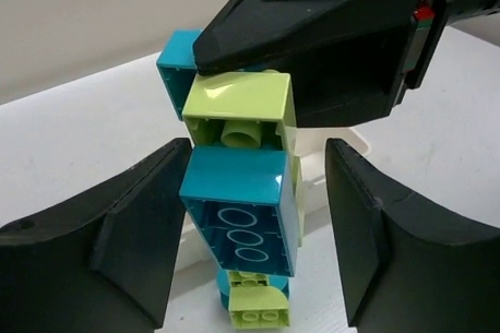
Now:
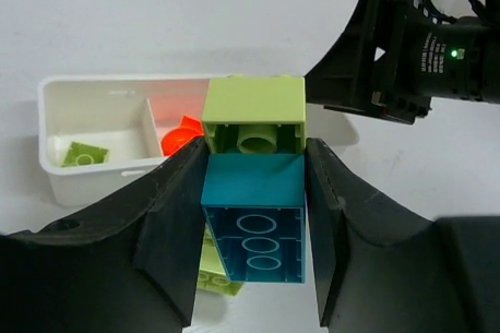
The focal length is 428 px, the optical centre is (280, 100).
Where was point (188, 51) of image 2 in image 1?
hidden
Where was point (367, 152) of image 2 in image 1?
[398, 158]
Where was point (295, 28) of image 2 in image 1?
hidden
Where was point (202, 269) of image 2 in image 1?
[246, 308]
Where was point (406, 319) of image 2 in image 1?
on the gripper
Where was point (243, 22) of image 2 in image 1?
hidden
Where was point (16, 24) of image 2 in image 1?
[72, 156]
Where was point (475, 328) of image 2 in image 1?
on the gripper
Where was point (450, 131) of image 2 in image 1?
[483, 109]
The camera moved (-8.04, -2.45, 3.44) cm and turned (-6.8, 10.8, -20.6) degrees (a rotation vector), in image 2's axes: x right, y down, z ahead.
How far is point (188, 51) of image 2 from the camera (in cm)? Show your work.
In image 1: hidden, so can't triangulate
Depth by eye ~ 52.0 cm
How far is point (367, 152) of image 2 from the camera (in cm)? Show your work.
In image 1: (398, 158)
Lens distortion: small
Without the rotation = (398, 158) rotated by (6.8, -10.8, 20.6) degrees = (297, 129)
Disparity in x = 297 - 367 = -70 px
Pixels from centre = 297 - 280 = 17 px
Depth = (focal length * move right - pixels from centre * move ahead) / disparity = (428 * (-8.04) - 17 * 3.44) / (-70) = (-3441.12 - 58.48) / (-70) = -3499.6 / (-70) = 50.0 cm
